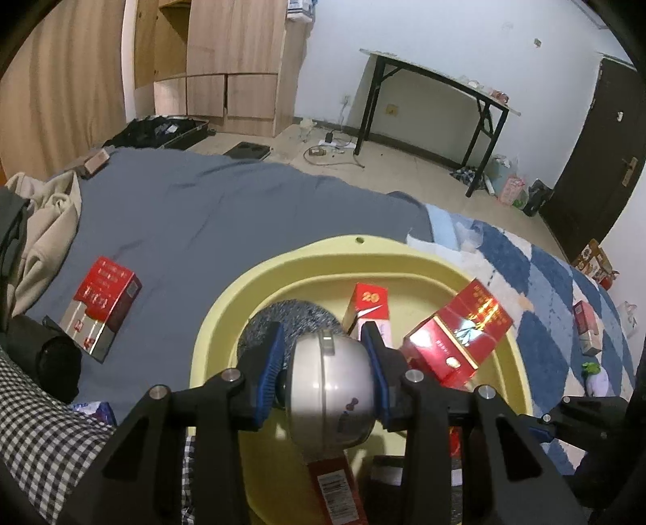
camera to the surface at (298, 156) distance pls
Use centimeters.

137.1cm.

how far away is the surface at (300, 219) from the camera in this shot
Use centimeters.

27.1cm.

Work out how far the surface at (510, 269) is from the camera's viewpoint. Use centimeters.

27.1cm.

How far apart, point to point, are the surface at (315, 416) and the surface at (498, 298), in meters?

0.268m.

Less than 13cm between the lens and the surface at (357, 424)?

Yes.

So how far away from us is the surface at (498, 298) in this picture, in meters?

0.240m.

